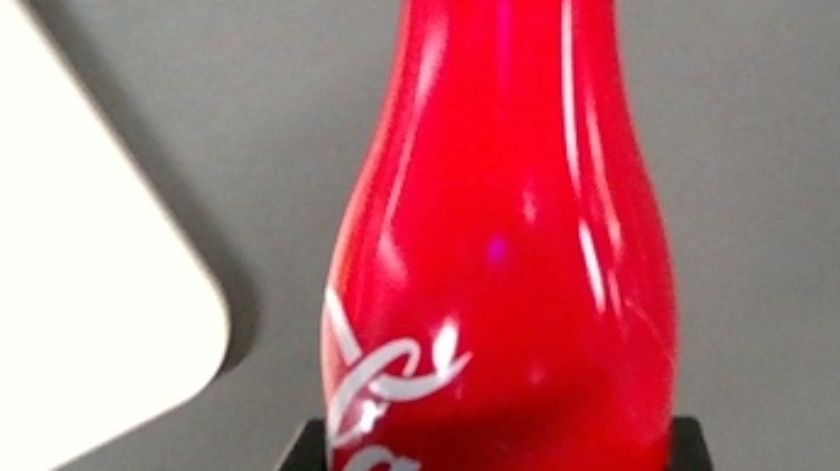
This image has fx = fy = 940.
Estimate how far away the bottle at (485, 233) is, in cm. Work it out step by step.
Real span ≈ 4.2 cm
Endpoints: (340, 233), (662, 233)
Span in pixels = 662 - 340 = 322 px
Depth = focal length * real span / span in pixels = 940 * 4.2 / 322 = 12.3 cm
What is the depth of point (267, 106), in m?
0.341
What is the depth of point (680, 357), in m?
0.372
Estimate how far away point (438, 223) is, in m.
0.113
